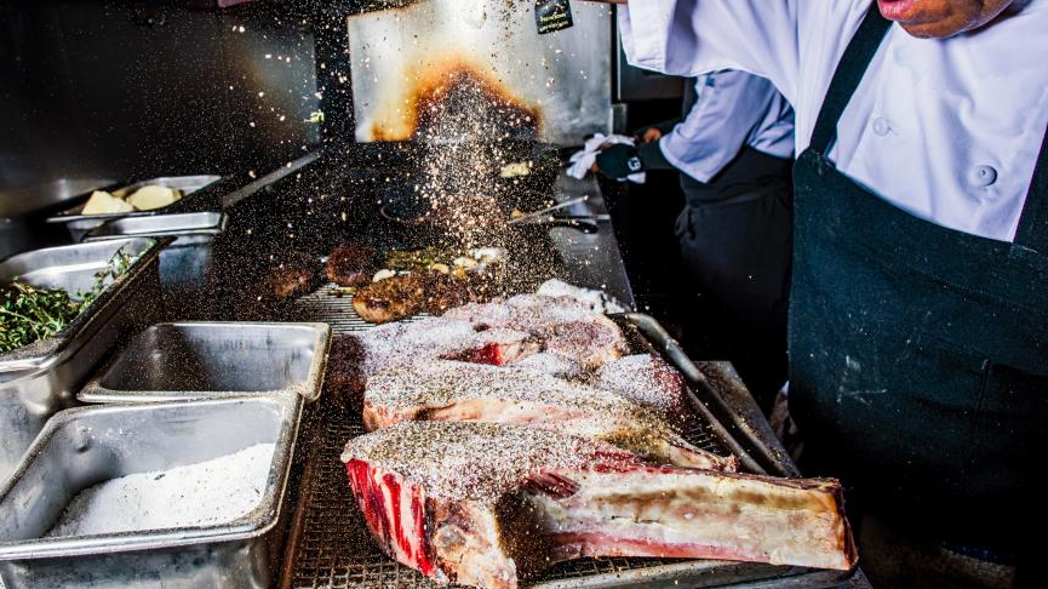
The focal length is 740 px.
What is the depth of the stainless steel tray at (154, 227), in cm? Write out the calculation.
Opposite edges: (86, 232), (225, 225)
Actual size: about 16.2 cm
Size in the image = sqrt((225 - 86)^2 + (232 - 225)^2) = 139 px
Depth = focal length * actual size / size in the image = 740 * 16.2 / 139 = 86.2 cm
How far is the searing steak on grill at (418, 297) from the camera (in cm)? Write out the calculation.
Opposite edges: (351, 305), (468, 285)
Actual size: about 13.7 cm
Size in the image = sqrt((468 - 351)^2 + (305 - 285)^2) = 119 px
Depth = focal length * actual size / size in the image = 740 * 13.7 / 119 = 85.2 cm
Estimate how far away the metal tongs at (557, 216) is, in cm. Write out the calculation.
Opposite edges: (508, 221), (597, 228)
Actual size: about 13.5 cm
Size in the image = sqrt((597 - 508)^2 + (228 - 221)^2) = 89 px
Depth = focal length * actual size / size in the image = 740 * 13.5 / 89 = 112.2 cm
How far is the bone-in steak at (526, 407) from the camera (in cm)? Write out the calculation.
Opposite edges: (361, 416), (733, 459)
Actual size: about 28.5 cm
Size in the image = sqrt((733 - 361)^2 + (459 - 416)^2) = 374 px
Depth = focal length * actual size / size in the image = 740 * 28.5 / 374 = 56.4 cm
